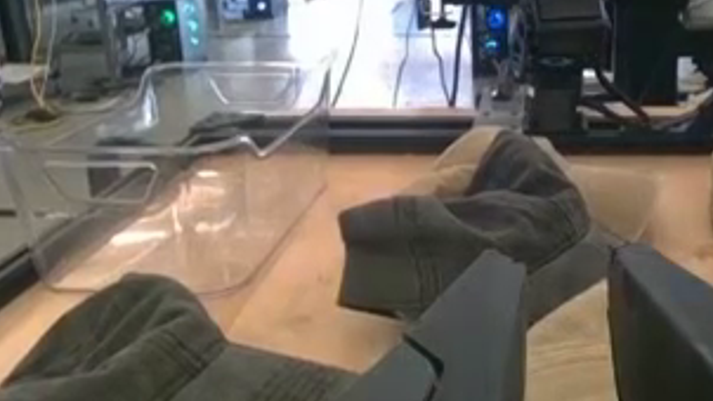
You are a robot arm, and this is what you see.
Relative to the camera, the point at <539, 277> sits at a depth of 44 cm.
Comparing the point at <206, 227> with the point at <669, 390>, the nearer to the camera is the point at <669, 390>.
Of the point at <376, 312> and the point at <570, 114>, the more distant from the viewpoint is the point at <570, 114>.
